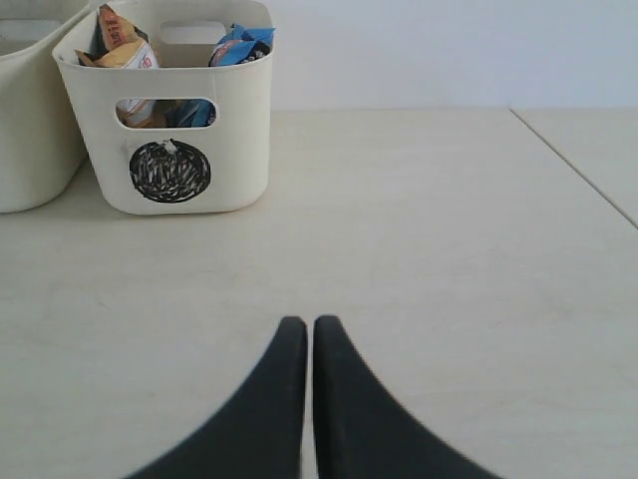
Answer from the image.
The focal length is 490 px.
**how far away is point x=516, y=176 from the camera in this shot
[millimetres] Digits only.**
549

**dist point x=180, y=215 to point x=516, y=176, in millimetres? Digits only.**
363

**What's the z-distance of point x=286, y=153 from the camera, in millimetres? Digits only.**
576

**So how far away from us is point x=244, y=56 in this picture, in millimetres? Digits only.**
464

